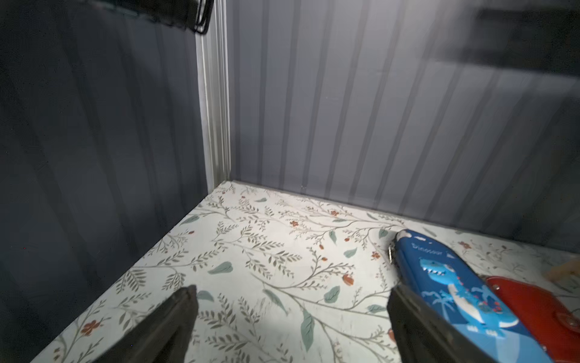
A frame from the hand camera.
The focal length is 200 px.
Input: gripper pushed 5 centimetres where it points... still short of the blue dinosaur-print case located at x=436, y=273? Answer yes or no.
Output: Yes
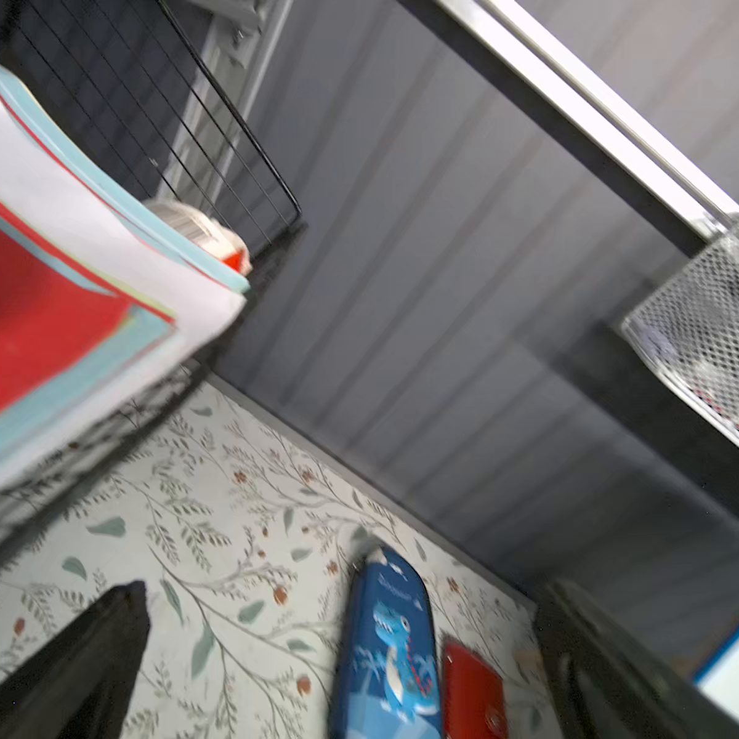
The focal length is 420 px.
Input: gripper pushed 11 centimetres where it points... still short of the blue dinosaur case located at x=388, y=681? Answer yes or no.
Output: Yes
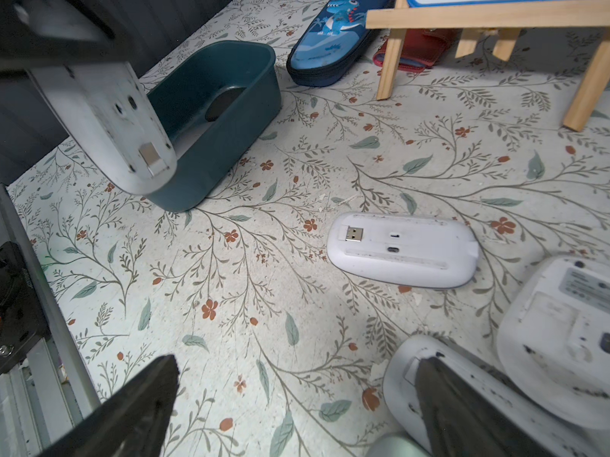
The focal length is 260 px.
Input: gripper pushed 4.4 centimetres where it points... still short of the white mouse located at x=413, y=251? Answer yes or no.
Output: Yes
